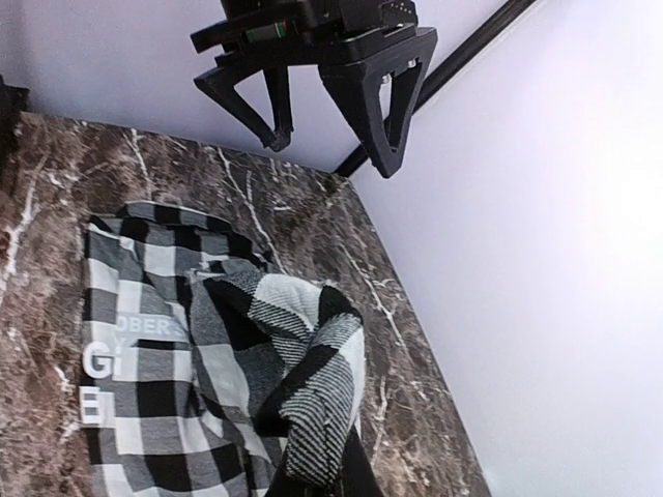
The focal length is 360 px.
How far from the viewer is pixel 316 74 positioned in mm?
605

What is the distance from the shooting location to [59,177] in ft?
1.199

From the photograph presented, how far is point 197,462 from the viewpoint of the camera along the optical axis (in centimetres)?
27.2

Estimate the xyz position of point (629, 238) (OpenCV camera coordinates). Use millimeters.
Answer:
(514, -18, 439)

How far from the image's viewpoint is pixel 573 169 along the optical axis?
0.512 metres

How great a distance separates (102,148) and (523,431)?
2.838 ft

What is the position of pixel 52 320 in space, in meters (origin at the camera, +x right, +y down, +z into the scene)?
(-0.273, 0.072, 0.283)

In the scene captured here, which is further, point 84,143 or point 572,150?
point 572,150

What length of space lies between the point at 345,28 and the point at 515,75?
66.0cm

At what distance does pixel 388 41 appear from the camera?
115 millimetres

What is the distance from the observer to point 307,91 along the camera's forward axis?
0.636 m

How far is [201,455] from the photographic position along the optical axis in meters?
0.281

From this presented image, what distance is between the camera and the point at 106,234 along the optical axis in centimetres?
34.1

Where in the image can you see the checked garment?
(311,373)

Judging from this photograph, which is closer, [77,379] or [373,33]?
[373,33]

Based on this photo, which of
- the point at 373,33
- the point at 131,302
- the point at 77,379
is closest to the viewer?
the point at 373,33

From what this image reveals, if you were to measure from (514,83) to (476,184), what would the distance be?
229mm

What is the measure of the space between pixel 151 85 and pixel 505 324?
749 mm
